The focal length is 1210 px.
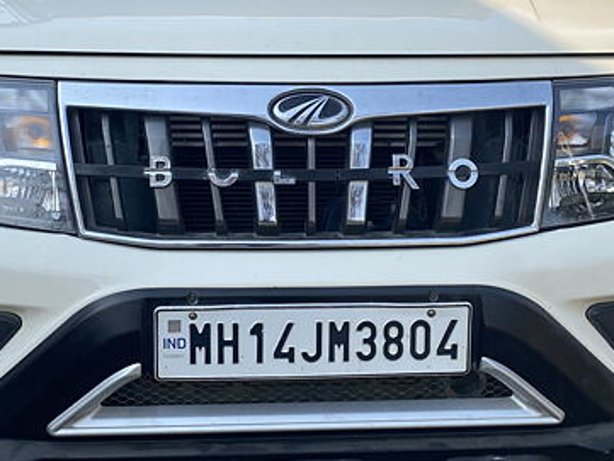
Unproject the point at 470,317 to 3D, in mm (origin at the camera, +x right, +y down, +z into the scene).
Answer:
(306, 162, 2274)

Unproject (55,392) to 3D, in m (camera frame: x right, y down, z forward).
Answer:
(-0.46, 0.30, 2.22)

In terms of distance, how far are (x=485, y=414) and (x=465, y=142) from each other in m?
0.52

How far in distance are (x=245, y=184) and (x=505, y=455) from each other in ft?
2.37

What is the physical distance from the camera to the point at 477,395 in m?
2.39

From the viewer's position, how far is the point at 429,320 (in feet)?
7.48

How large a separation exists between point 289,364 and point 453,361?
308mm

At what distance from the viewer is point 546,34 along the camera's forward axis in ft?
8.07

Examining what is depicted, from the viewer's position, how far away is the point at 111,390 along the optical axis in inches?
87.8

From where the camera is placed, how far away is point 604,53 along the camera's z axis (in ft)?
8.08

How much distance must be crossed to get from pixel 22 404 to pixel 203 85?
0.68m

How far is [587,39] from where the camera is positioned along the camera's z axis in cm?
247

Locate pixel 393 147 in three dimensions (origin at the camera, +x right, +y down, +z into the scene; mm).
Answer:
(169, -162, 2341)

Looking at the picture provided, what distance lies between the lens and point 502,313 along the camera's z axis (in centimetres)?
227

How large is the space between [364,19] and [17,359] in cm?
95

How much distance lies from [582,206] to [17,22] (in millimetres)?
1193

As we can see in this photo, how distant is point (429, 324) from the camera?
228cm

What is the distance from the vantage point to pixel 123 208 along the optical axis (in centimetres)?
229
